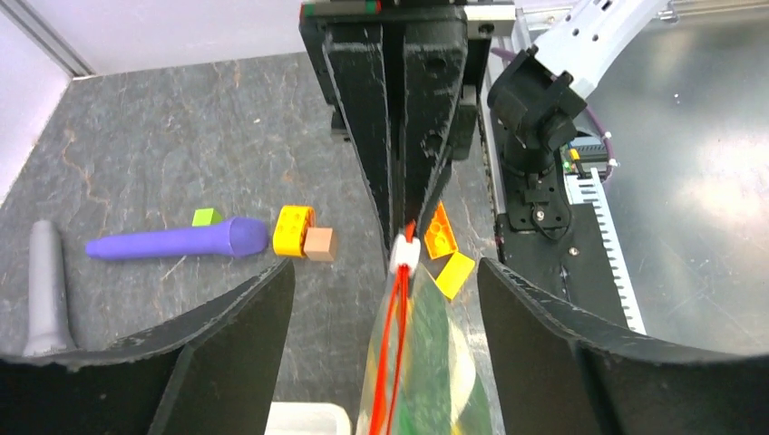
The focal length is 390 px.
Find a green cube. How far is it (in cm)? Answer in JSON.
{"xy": [207, 217], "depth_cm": 48.8}
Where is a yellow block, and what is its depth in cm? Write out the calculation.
Location: (297, 215)
Opposite edges: (275, 226), (305, 234)
Size in pixels = sqrt((305 - 275)**2 + (234 - 226)**2) = 31 px
Actual size ~ 3.7 cm
Depth = focal length * actual size / size in pixels = 390 * 3.7 / 31 = 46.5 cm
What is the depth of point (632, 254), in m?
0.428
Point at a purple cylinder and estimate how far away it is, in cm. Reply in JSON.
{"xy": [233, 237], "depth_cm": 44.7}
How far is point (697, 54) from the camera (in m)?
0.553
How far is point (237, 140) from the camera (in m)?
0.579
